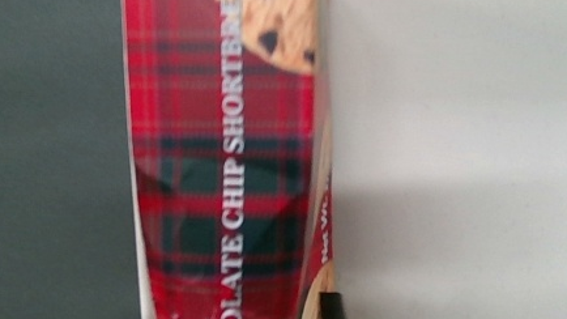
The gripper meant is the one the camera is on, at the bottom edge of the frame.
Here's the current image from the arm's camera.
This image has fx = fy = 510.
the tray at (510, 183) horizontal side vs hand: right
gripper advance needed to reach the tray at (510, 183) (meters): 0.03
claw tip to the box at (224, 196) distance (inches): 3
